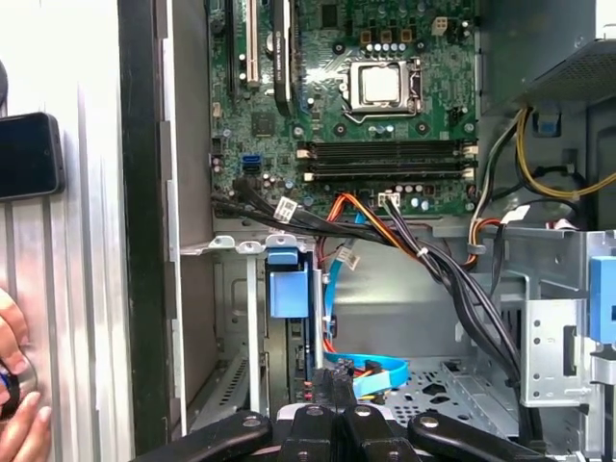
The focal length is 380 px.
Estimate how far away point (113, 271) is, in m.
0.380
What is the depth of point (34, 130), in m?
0.363
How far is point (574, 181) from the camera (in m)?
0.355
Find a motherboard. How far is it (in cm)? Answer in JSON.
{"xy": [341, 95], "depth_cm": 35.0}
